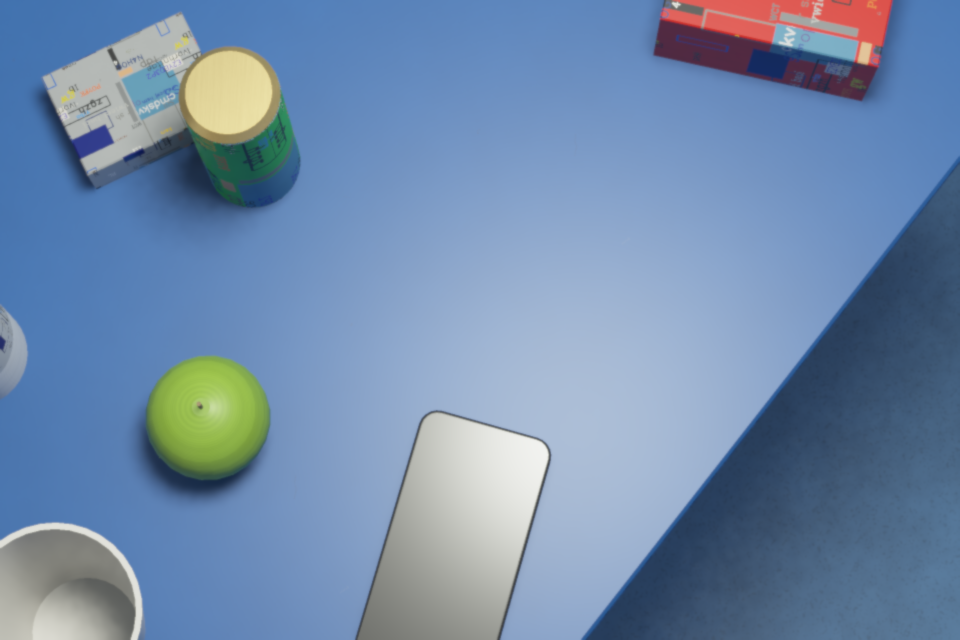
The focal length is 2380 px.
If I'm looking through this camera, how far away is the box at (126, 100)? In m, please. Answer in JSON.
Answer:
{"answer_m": 1.34}
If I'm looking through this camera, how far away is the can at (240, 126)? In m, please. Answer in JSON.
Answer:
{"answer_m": 1.23}
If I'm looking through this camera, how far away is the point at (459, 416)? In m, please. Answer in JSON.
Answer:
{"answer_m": 1.32}
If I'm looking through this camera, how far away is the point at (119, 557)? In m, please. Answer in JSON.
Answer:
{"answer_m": 1.21}
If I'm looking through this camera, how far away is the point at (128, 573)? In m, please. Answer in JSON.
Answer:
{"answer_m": 1.21}
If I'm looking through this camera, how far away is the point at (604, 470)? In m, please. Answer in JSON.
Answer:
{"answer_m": 1.32}
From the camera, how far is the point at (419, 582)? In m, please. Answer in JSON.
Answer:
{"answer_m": 1.30}
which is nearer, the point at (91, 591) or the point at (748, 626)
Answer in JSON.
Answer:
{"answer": "point at (91, 591)"}
